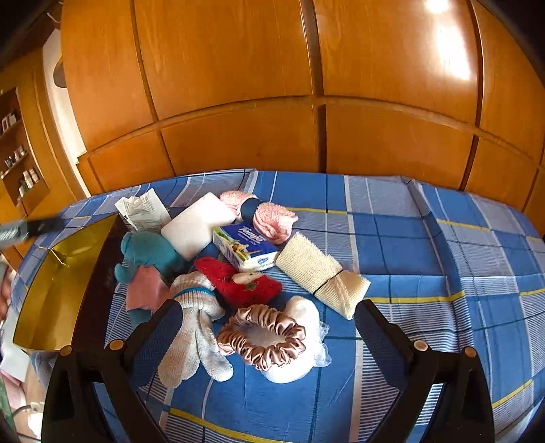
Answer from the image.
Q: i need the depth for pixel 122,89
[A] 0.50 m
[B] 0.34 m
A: [B] 0.34 m
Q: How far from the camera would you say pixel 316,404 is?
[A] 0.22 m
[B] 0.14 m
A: [B] 0.14 m
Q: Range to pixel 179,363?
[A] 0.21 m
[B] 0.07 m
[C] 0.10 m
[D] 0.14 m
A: [D] 0.14 m
